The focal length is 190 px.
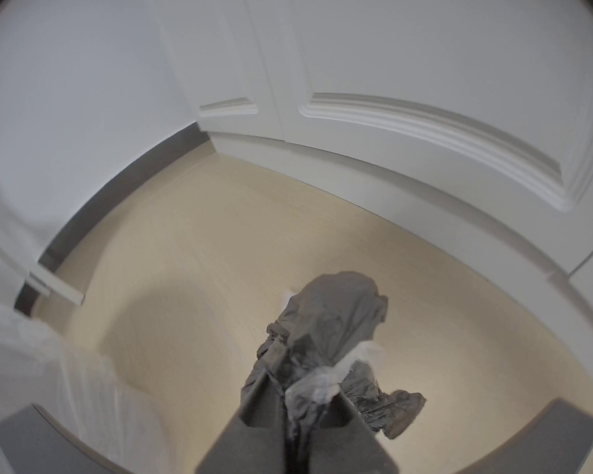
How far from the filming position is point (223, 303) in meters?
0.23

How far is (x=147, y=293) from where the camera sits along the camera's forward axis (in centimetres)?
25.9

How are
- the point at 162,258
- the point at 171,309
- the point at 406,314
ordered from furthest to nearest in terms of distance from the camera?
the point at 162,258
the point at 171,309
the point at 406,314

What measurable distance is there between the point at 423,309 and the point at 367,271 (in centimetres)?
8.0

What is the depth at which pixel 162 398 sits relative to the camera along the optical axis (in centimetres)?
15.0

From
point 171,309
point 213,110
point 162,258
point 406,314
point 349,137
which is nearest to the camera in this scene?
point 406,314

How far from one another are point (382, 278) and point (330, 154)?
7.07 inches

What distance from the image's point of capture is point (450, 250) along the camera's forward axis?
20.5 cm

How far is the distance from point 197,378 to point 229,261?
0.16 metres

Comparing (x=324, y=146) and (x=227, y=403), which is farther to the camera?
(x=324, y=146)

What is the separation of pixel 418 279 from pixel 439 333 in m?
0.07

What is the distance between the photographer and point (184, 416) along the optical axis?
13.6 cm

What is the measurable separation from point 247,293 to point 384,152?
22.9 centimetres

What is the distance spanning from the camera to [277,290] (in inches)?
8.91

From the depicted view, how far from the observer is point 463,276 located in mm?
191

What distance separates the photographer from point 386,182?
0.22m

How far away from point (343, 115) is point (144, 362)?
401 mm

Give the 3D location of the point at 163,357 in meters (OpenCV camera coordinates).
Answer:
(-0.175, 0.153, 0.185)

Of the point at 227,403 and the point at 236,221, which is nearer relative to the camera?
the point at 227,403

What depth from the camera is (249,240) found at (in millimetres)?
290

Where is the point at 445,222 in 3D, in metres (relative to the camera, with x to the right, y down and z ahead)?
(0.173, -0.020, 0.189)

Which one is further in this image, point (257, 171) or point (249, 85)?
point (257, 171)

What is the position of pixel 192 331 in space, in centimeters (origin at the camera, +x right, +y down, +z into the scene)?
(-13.4, 11.9, 20.5)
